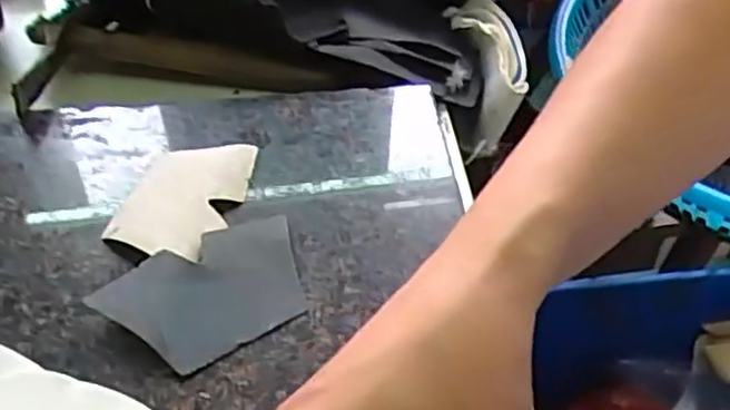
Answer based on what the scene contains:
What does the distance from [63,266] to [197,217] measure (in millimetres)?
68

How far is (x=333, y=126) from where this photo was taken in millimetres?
451

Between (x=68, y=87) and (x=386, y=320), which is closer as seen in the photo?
(x=386, y=320)

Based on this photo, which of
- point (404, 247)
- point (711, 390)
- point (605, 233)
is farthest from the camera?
point (711, 390)

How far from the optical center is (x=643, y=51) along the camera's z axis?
311 mm

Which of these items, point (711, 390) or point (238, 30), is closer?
point (238, 30)

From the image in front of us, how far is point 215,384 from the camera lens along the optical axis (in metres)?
0.33

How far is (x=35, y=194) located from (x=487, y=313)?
0.28m

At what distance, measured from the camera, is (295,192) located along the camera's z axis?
1.344ft

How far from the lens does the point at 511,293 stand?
24.4 centimetres

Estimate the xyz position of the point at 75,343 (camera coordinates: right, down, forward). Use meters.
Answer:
(-0.128, 0.061, 0.342)

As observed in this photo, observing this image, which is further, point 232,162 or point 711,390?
point 711,390

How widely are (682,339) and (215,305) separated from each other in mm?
647

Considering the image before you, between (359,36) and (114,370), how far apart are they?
272 millimetres

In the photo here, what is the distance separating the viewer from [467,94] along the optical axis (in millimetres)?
514

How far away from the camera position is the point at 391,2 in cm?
55.8

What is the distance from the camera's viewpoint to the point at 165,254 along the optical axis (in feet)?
1.19

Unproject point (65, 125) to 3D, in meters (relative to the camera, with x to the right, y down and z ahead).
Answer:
(-0.175, -0.046, 0.451)

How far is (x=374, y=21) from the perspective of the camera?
52.3 cm

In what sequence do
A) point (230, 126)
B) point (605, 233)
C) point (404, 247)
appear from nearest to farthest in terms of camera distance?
1. point (605, 233)
2. point (404, 247)
3. point (230, 126)

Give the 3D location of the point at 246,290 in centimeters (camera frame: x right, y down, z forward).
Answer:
(-5.4, 3.9, 35.5)

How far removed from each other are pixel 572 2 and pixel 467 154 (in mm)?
552

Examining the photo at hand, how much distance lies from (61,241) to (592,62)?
0.27m
